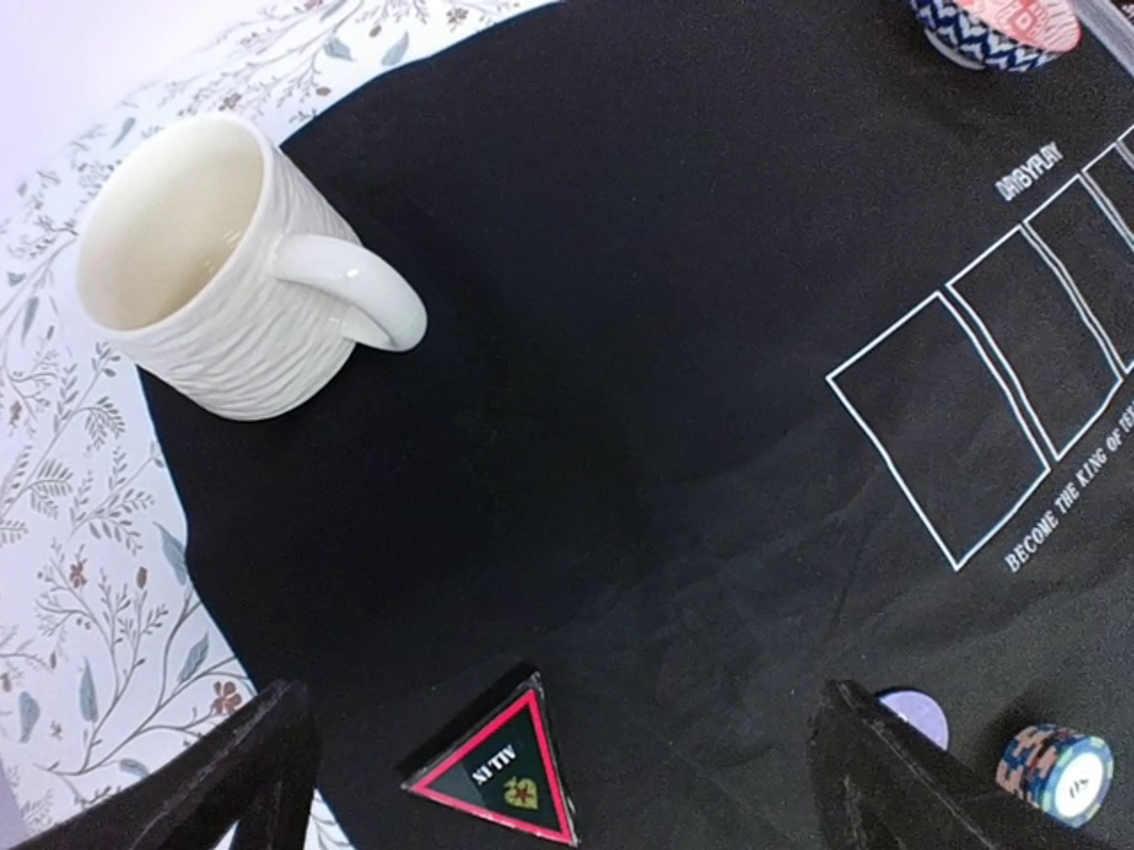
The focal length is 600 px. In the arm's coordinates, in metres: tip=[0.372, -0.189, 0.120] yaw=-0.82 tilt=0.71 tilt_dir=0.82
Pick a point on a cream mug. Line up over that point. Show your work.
Cream mug: pixel (225, 278)
Where the gripper would land: (584, 647)
Offset right in the picture ≈ -0.102 m
Offset up in the picture ≈ 0.106 m
Picture right, in the arm's axes = (cos(yaw), sin(yaw)) = (cos(-0.82), sin(-0.82)) = (0.682, -0.731)
Picture up, in the arm's axes = (-sin(yaw), cos(yaw)) = (0.731, 0.682)
Move = offset right × picture right + offset up × picture up = -0.102 × (0.682, -0.731) + 0.106 × (0.731, 0.682) = (0.008, 0.147) m
Goal = tip + move = (0.372, -0.189) + (0.008, 0.147) = (0.380, -0.042) m
Length of the move = √(0.008² + 0.147²) = 0.147 m
Lined up to begin with (within 0.02 m)? 0.147 ≥ 0.02, so no
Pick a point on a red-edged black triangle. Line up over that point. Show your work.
Red-edged black triangle: pixel (498, 774)
Where the gripper would land: (584, 647)
Offset right in the picture ≈ -0.029 m
Offset up in the picture ≈ -0.048 m
Picture right, in the arm's axes = (cos(yaw), sin(yaw)) = (cos(-0.82), sin(-0.82)) = (0.682, -0.731)
Picture up, in the arm's axes = (-sin(yaw), cos(yaw)) = (0.731, 0.682)
Move = offset right × picture right + offset up × picture up = -0.029 × (0.682, -0.731) + (-0.048) × (0.731, 0.682) = (-0.055, -0.012) m
Goal = tip + move = (0.372, -0.189) + (-0.055, -0.012) = (0.317, -0.201) m
Length of the move = √((-0.055)² + (-0.012)²) = 0.056 m
Lined up to begin with (within 0.02 m)? 0.056 ≥ 0.02, so no
